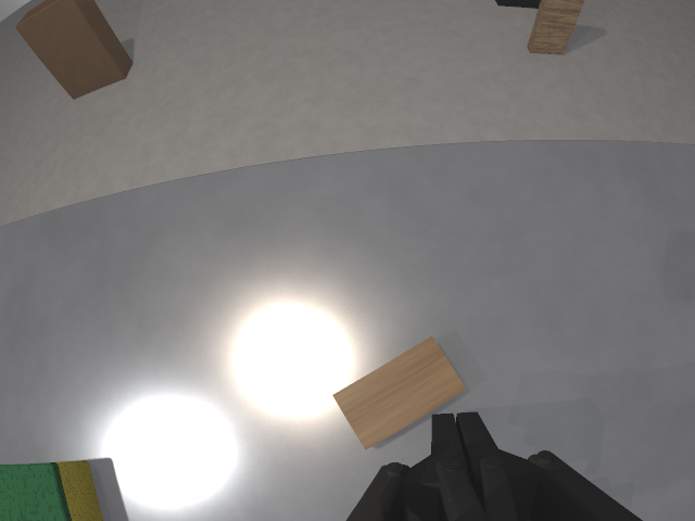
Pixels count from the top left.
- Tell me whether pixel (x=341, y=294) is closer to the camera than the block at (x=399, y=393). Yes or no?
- no
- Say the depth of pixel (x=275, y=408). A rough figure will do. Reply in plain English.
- 185 mm, roughly.
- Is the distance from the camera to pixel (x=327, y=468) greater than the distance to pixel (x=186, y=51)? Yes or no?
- no
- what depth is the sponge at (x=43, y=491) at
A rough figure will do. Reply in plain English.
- 146 mm.
